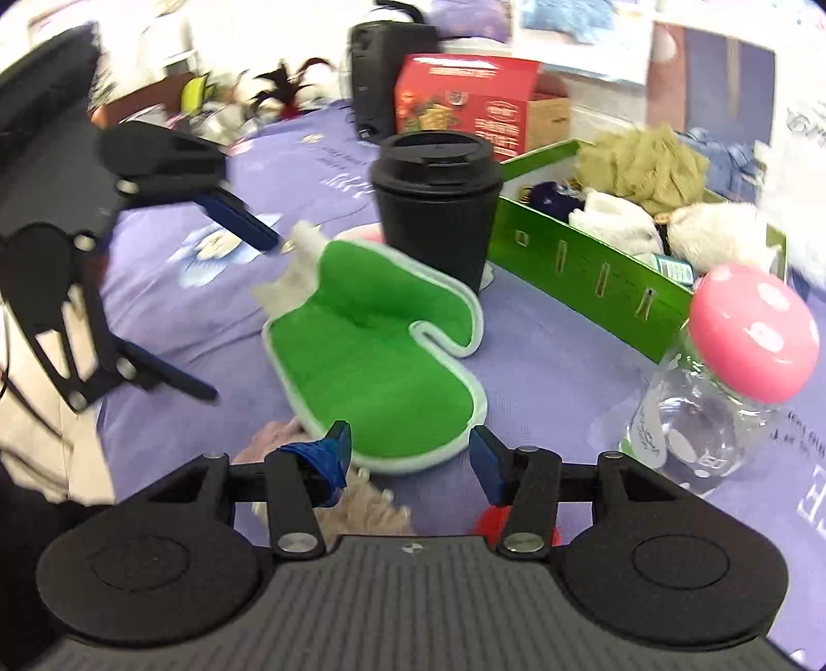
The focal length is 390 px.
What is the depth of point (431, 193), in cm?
20.0
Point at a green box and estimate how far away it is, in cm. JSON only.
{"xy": [594, 274], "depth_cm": 25.0}
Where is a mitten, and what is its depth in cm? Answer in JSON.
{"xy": [382, 362], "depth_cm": 23.7}
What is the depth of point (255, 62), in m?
1.014
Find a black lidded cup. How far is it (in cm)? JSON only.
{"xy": [437, 207], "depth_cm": 20.6}
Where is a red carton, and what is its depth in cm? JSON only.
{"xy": [465, 104], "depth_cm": 43.8}
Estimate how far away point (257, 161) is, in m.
0.584
